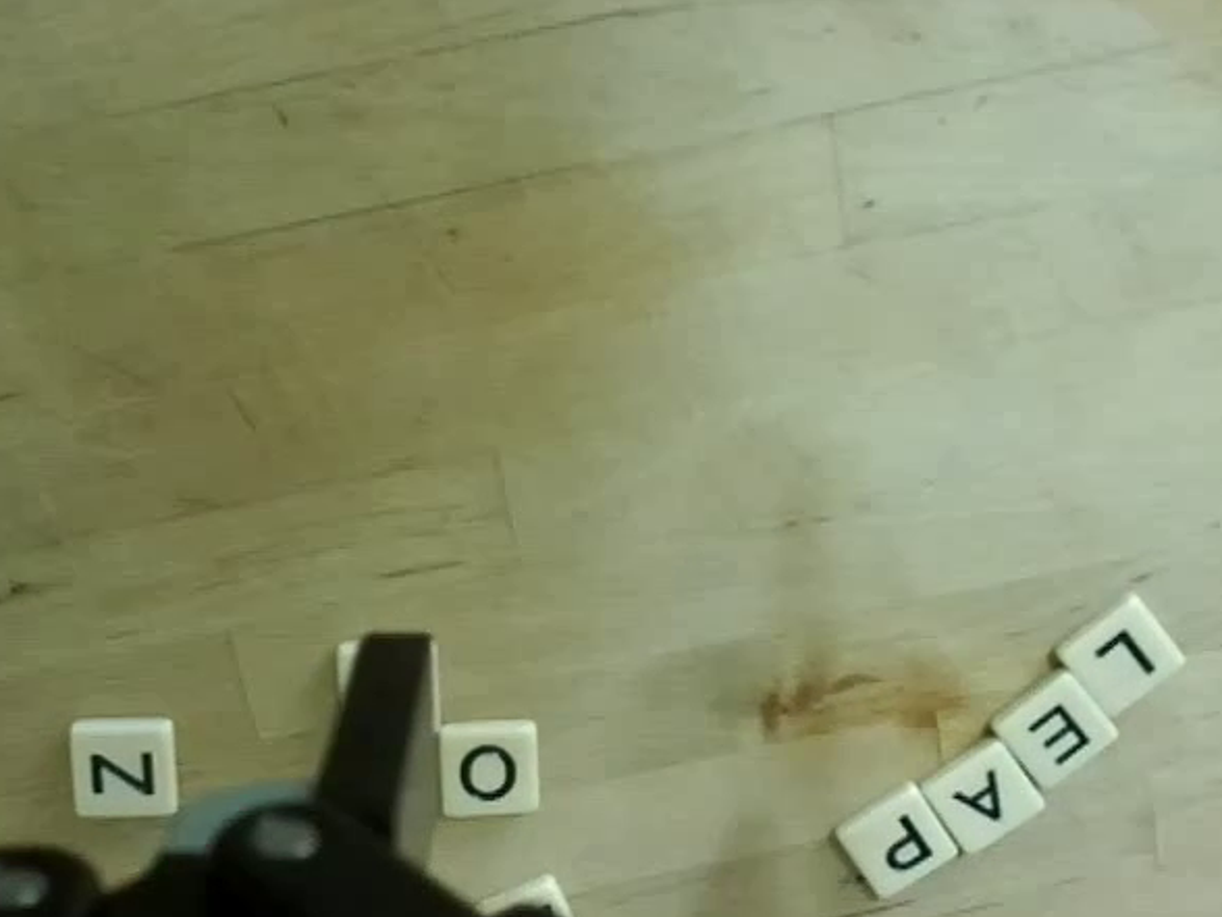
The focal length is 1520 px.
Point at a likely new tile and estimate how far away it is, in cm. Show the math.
Location: (117, 749)
Endpoints: (70, 770), (174, 765)
Size in pixels = √((174 − 70)² + (770 − 765)²) = 104 px
Actual size ≈ 1.9 cm
Distance from the camera = focal length × actual size ÷ size in pixels = 1520 × 1.9 ÷ 104 = 27.8 cm
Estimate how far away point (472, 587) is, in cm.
28.5
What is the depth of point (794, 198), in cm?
26.8
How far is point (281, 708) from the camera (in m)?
0.289
